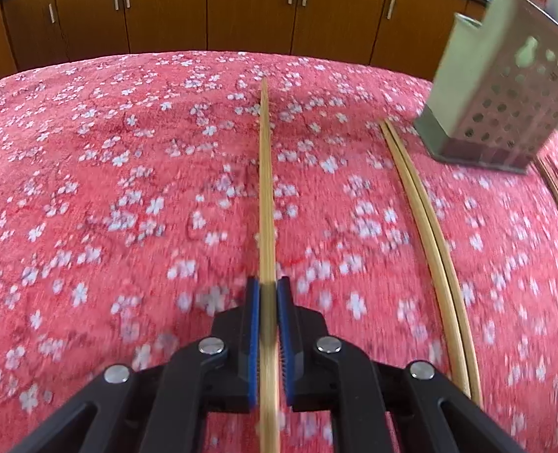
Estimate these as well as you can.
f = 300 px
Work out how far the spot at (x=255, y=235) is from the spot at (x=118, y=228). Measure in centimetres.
7.1 cm
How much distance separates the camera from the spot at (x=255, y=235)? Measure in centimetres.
14.9 cm
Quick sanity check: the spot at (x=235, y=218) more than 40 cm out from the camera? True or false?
false
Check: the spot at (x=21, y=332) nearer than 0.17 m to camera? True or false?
true
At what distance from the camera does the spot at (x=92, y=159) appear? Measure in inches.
6.5 in
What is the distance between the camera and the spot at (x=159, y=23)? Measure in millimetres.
1051 mm
